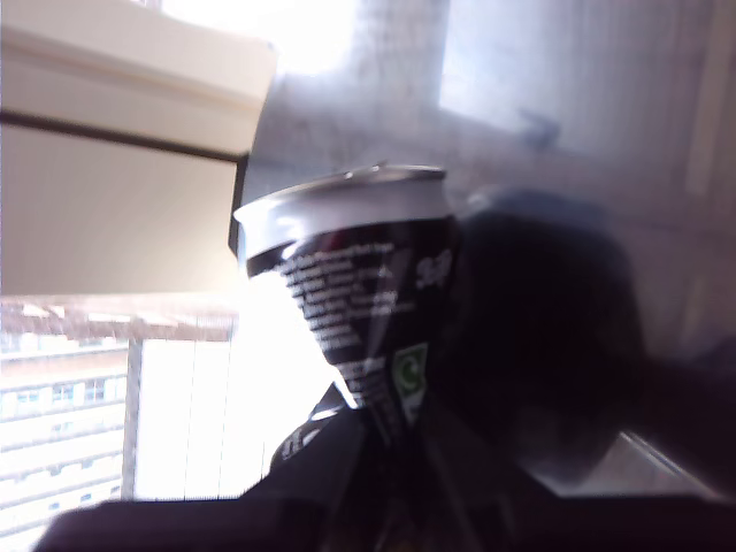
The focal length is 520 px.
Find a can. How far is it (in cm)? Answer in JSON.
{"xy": [359, 244], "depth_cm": 10.2}
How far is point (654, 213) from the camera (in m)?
0.123
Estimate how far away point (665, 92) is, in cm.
12.2
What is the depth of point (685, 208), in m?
0.119
